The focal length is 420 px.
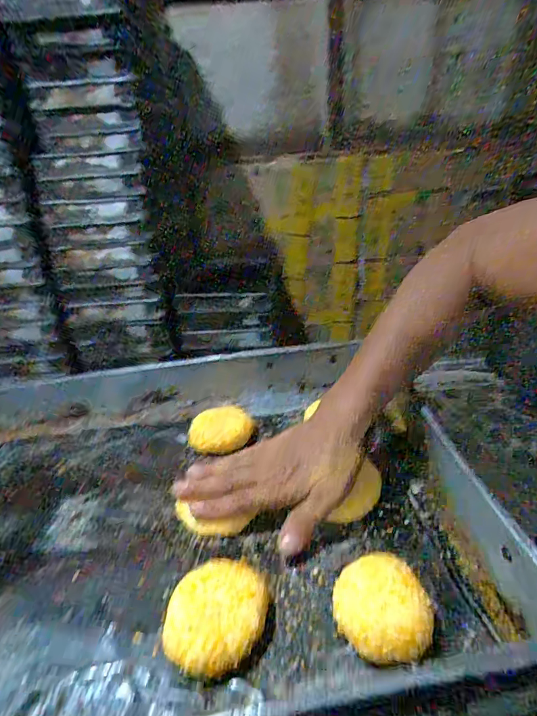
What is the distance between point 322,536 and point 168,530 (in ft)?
0.44

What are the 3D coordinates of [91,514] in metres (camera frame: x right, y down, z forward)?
(-0.163, 0.144, 0.389)

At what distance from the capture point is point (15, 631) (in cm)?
29.7

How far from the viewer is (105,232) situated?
149.3cm

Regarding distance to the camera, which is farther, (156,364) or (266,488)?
(156,364)

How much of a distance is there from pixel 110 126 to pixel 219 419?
1.28 meters

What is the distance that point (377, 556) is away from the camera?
0.30 meters

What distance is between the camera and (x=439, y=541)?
1.073 feet

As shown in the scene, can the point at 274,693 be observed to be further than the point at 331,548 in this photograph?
No

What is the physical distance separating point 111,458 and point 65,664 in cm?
20.5

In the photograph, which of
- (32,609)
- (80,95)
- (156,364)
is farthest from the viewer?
(80,95)

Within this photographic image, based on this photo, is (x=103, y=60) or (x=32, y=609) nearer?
(x=32, y=609)

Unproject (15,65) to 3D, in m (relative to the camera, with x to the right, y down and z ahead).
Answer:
(-0.733, -0.848, 1.226)

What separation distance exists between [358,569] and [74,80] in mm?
1546

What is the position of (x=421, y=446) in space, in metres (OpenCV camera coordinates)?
(0.134, 0.077, 0.369)

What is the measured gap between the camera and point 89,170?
1371 mm

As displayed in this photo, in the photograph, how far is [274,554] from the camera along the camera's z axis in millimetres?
346

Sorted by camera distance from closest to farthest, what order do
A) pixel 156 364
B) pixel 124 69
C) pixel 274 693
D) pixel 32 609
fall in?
1. pixel 274 693
2. pixel 32 609
3. pixel 156 364
4. pixel 124 69

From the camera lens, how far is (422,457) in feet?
1.21

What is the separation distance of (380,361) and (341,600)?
0.20 m

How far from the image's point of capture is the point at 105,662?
27.5 centimetres

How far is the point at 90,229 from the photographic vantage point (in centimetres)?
138.5

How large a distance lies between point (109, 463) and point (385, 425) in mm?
287
